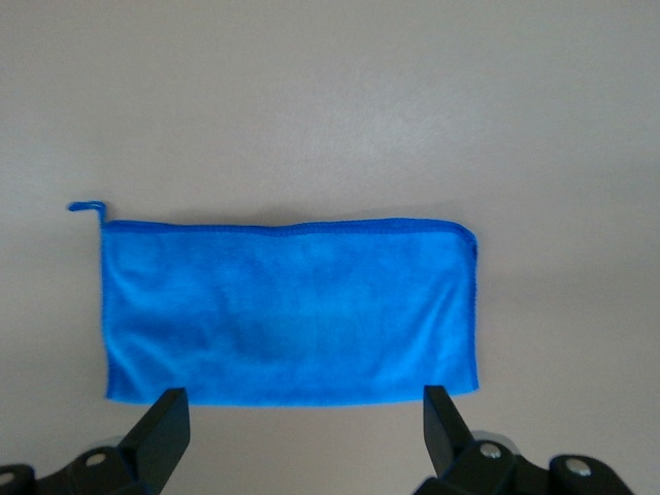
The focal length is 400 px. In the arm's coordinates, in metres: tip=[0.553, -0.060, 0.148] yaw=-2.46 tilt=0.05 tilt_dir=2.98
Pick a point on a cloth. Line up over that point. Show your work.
Cloth: pixel (320, 314)
Spot straight below the gripper: (310, 296)
Error right in the image ≈ 0.007 m
Error up in the image ≈ -0.015 m
Image right, in the arm's axes = (cos(yaw), sin(yaw)) = (cos(-2.46), sin(-2.46)) = (-0.777, -0.630)
Image up, in the arm's axes = (-sin(yaw), cos(yaw)) = (0.630, -0.777)
Move = error right × image right + error up × image up = 0.007 × (-0.777, -0.630) + (-0.015) × (0.630, -0.777) = (-0.015, 0.007) m
Goal = tip + move = (0.553, -0.060) + (-0.015, 0.007) = (0.538, -0.053) m
Length of the move = √((-0.015)² + 0.007²) = 0.017 m
Lined up before moving (within 0.02 m)? 0.017 < 0.02, so yes
